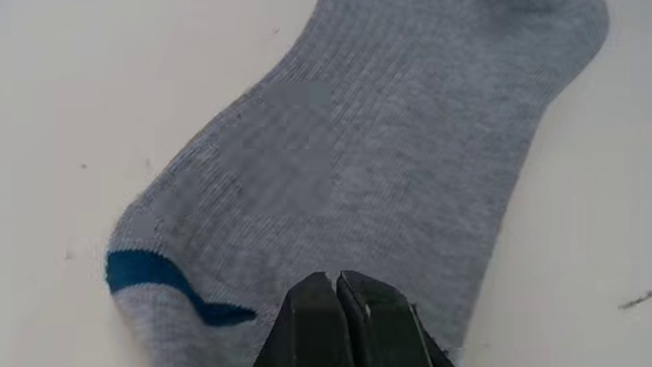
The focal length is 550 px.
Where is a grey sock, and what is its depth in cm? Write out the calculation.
Pixel: (371, 157)
Edges: (244, 95), (479, 283)
Size in pixels = sqrt((479 - 244)^2 + (283 - 95)^2) = 301 px
Actual size: about 7.6 cm
Depth = focal length * actual size / size in pixels = 550 * 7.6 / 301 = 13.9 cm
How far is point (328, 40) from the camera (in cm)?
16.1
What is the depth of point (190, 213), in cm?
11.9
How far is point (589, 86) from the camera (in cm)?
15.6
